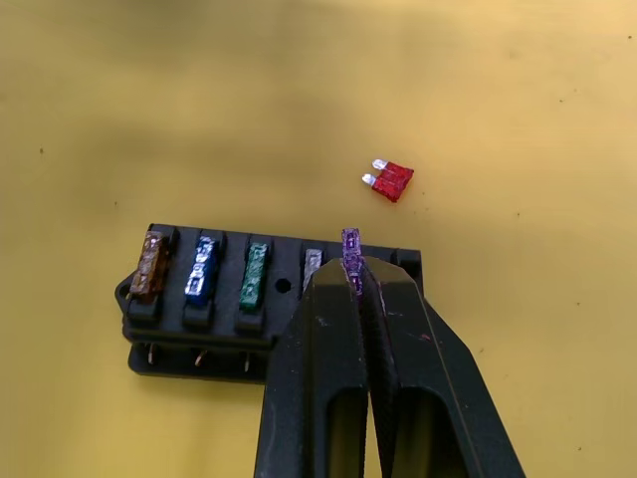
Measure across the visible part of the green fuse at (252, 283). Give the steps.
Physical size ≈ 2.1 cm
Opposite edges: (248, 311), (259, 243)
Size in the image = √((259 − 248)² + (311 − 243)²) = 69 px
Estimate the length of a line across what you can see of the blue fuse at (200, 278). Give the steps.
Physical size ≈ 2.0 cm
Opposite edges: (194, 303), (211, 239)
Size in the image = √((211 − 194)² + (303 − 239)²) = 66 px
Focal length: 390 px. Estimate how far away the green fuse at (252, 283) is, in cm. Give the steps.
Distance = focal length × physical size ÷ size in the image = 390 × 2.1 ÷ 69 = 11.9 cm
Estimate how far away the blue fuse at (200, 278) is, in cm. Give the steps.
Distance = focal length × physical size ÷ size in the image = 390 × 2.0 ÷ 66 = 11.8 cm
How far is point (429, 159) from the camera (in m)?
0.17
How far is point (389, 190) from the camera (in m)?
0.16
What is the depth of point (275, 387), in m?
0.06
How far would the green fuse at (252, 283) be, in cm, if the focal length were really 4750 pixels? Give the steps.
Distance = focal length × physical size ÷ size in the image = 4750 × 2.1 ÷ 69 = 144.6 cm
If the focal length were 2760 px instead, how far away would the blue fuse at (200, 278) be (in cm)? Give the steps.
Distance = focal length × physical size ÷ size in the image = 2760 × 2.0 ÷ 66 = 83.6 cm
